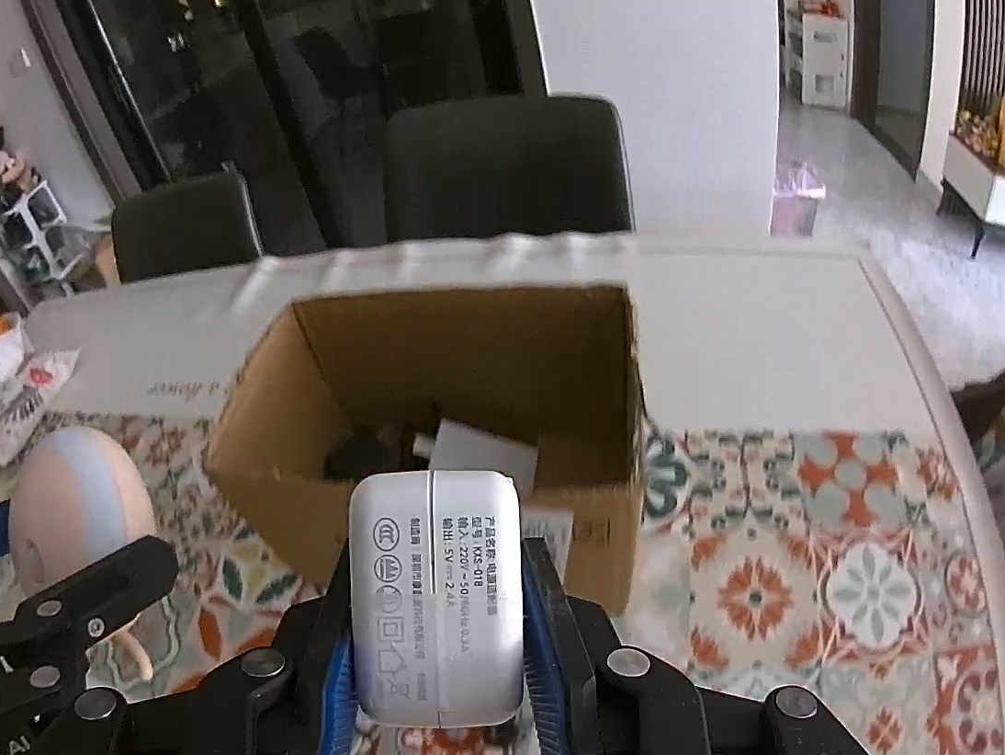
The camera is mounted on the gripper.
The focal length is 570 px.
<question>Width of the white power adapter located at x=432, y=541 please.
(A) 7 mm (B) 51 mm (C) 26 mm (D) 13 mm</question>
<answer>(C)</answer>
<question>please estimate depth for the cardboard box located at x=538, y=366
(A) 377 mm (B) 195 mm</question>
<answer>(A)</answer>
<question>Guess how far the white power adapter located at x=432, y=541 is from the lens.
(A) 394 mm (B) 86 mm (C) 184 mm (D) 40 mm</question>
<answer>(B)</answer>
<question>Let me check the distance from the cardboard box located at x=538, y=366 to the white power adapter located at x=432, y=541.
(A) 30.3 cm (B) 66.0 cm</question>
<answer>(A)</answer>
